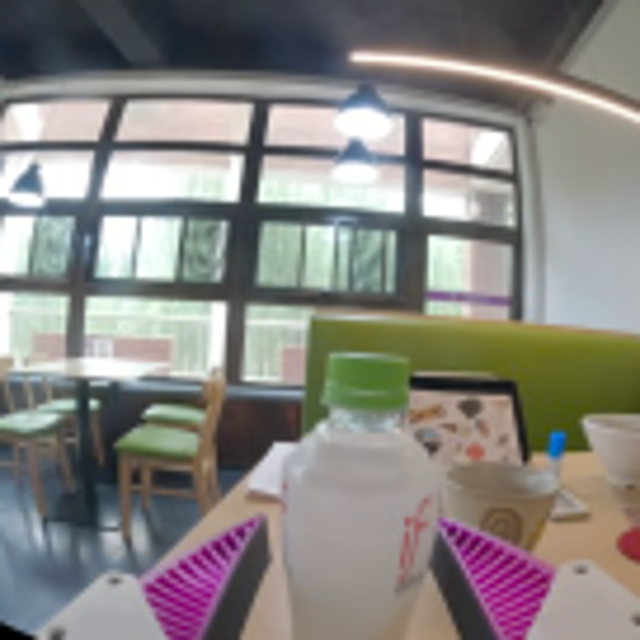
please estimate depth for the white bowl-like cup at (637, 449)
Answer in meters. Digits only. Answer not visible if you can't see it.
0.43
